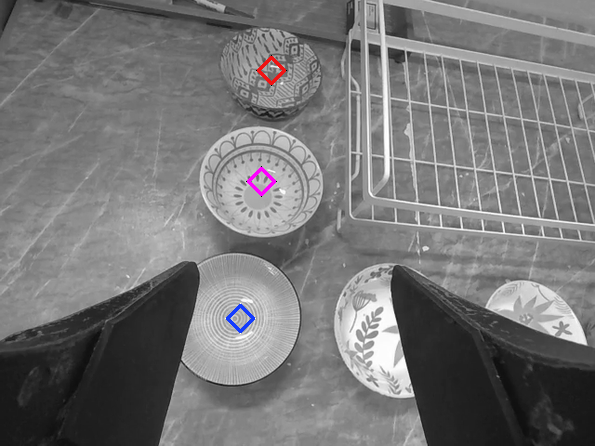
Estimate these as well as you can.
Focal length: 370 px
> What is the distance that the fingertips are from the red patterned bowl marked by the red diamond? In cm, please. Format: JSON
{"estimate_cm": 37.5}
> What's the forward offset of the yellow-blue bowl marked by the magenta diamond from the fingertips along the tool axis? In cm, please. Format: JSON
{"estimate_cm": 22.0}
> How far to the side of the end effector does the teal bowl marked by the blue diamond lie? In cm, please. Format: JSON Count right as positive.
{"right_cm": -5.7}
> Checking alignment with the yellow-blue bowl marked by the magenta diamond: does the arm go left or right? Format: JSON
{"estimate": "left"}
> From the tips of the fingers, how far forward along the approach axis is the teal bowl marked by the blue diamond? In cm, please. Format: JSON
{"estimate_cm": 7.7}
